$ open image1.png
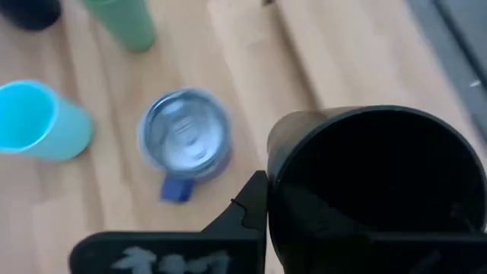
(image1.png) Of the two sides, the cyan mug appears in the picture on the left.
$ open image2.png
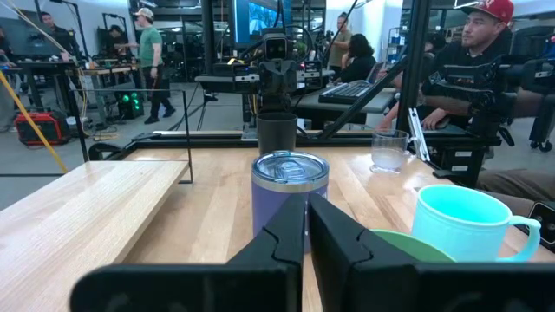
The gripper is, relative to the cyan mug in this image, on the left.
